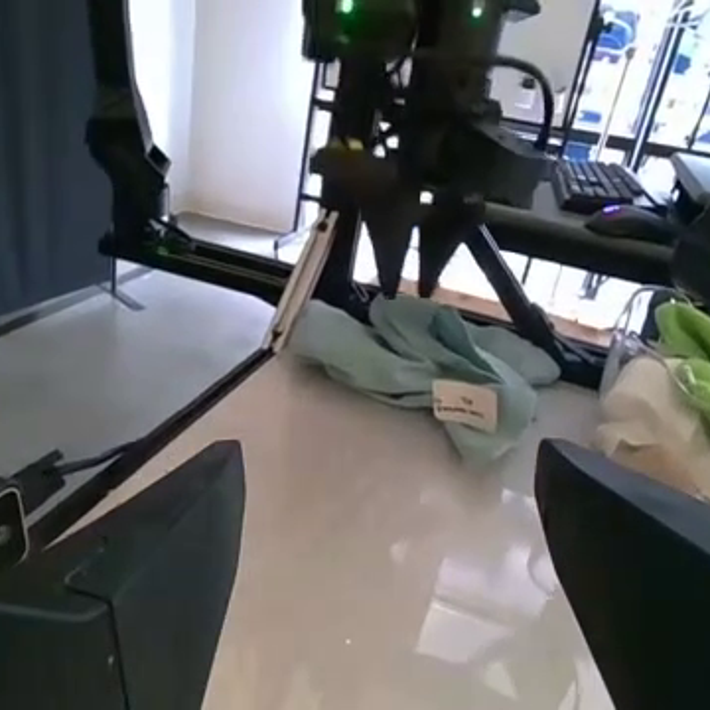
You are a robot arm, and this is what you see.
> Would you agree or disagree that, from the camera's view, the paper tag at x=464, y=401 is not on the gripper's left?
Agree
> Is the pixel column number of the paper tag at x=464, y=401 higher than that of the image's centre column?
Yes
